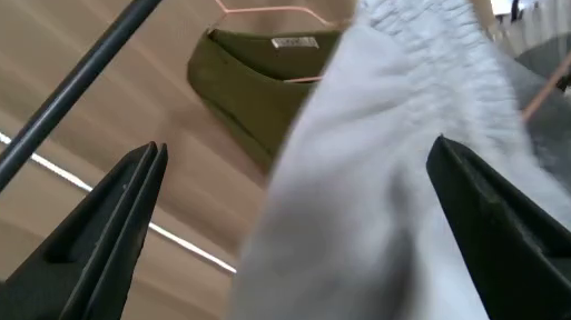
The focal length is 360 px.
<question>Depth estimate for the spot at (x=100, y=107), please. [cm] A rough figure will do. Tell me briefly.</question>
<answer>The spot at (x=100, y=107) sits 56 cm from the camera.</answer>
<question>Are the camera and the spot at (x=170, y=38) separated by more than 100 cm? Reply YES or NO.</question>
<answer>NO</answer>
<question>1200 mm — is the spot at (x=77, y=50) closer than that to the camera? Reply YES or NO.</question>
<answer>YES</answer>
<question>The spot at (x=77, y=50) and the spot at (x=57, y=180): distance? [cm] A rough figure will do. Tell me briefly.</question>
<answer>Taking depth into account, the spot at (x=77, y=50) and the spot at (x=57, y=180) are 20 cm apart.</answer>
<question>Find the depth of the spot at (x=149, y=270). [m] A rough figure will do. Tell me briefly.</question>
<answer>The range from the camera to the spot at (x=149, y=270) is 0.69 m.</answer>
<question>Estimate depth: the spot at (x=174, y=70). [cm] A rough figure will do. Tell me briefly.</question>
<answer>The spot at (x=174, y=70) appears at a camera distance of 62 cm.</answer>
